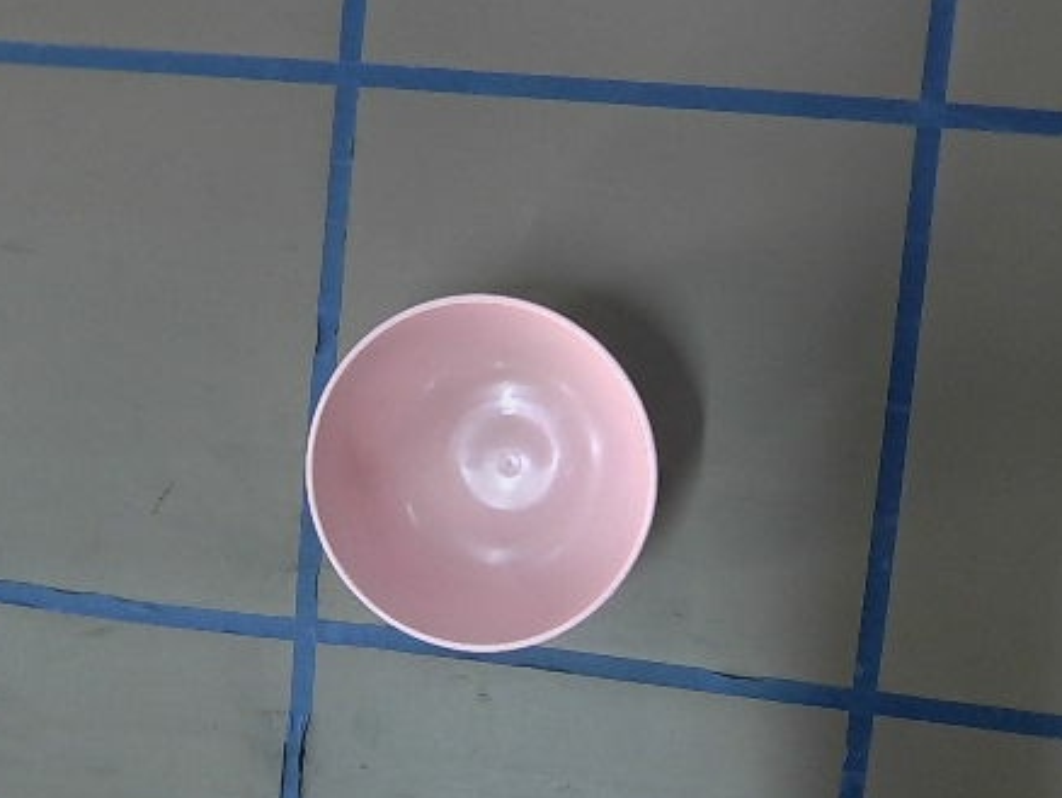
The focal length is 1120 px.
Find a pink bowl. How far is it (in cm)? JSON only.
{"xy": [478, 469], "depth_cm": 46.7}
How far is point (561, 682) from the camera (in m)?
0.476
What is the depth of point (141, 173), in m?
0.486
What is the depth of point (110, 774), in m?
0.506
